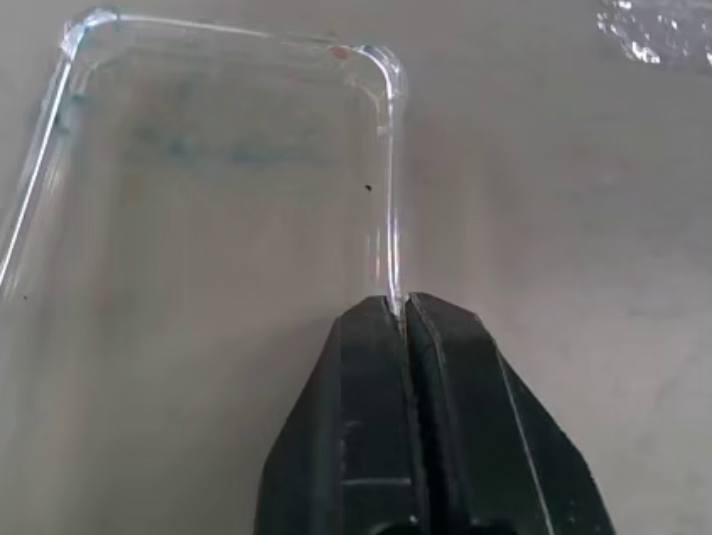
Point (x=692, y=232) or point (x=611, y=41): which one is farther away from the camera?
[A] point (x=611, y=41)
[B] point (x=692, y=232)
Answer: A
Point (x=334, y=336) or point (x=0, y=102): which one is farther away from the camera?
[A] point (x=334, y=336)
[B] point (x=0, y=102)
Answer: B
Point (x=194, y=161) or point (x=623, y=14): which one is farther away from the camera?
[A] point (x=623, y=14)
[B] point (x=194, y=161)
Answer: A
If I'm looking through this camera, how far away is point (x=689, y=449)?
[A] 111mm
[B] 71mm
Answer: A
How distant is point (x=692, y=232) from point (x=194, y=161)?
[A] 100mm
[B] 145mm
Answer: A
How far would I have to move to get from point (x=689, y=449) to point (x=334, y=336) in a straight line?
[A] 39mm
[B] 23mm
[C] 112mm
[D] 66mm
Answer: D
